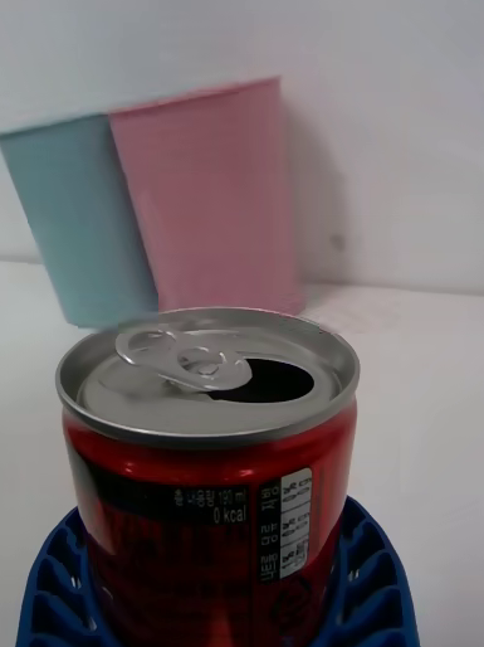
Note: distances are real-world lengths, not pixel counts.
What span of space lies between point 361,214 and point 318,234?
5.4 centimetres

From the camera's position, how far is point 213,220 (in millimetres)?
430

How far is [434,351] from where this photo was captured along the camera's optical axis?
1.364 feet

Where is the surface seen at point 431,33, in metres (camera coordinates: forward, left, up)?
(0.420, -0.156, 0.239)

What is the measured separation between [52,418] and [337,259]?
1.118 feet

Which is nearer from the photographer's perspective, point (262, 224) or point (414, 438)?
point (414, 438)

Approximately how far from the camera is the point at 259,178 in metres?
0.428

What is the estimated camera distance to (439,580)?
9.37 inches

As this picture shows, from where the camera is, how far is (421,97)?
0.444 metres

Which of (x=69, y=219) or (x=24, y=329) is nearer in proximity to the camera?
(x=69, y=219)

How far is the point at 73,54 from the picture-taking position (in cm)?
60.9

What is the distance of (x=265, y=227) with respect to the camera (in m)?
0.449

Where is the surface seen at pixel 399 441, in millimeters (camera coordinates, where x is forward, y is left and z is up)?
(328, -103, -77)

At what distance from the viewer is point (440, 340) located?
42.8 cm

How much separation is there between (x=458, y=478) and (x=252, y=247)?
9.92 inches

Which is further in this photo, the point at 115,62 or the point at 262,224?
the point at 115,62

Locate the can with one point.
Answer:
(213, 485)

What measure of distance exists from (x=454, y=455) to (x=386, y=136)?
0.305 metres
